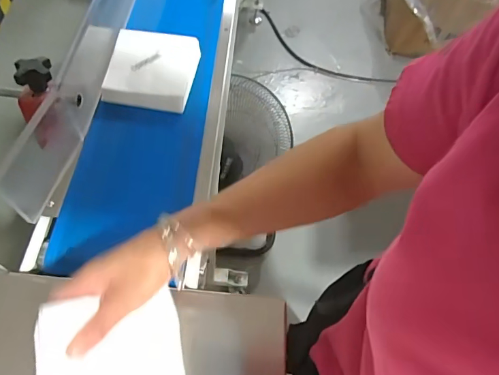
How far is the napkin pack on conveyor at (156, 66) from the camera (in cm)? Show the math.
Opposite edges: (109, 63), (195, 77)
Actual size ≈ 12.7 cm
Size in the image = √((195 - 109)² + (77 - 63)²) = 87 px
Focal length ≈ 400 px
Distance = focal length · actual size / size in the image = 400 · 12.7 / 87 = 58.4 cm
